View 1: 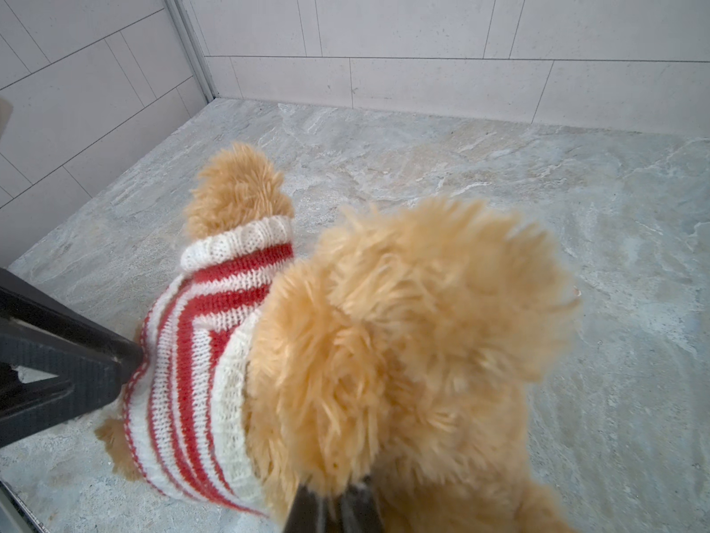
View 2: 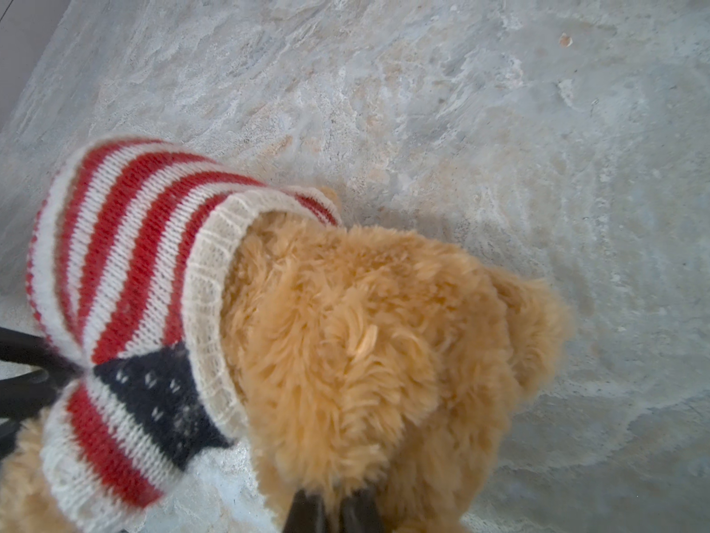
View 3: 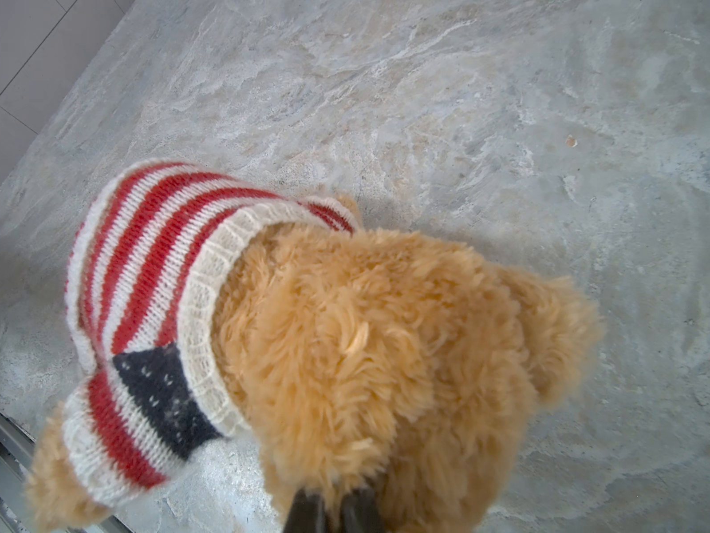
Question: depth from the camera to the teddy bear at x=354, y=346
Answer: 7.6 centimeters

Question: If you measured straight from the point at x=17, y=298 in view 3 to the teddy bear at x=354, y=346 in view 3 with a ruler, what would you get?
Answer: 51.1 centimeters

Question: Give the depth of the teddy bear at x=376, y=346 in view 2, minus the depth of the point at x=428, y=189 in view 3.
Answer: -20.7 centimeters

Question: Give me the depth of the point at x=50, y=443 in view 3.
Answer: 8.9 centimeters

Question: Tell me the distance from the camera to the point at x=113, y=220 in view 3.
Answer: 11.5 centimeters

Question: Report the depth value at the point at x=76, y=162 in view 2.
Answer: 11.0 centimeters

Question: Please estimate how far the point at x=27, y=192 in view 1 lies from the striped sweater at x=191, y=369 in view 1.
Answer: 67.9 centimeters

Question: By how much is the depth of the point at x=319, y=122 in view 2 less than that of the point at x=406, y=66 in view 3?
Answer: 7.6 centimeters

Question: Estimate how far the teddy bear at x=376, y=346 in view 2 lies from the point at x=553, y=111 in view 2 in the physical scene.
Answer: 22.5 centimeters

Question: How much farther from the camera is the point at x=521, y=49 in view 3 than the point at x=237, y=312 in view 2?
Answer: 23.6 centimeters

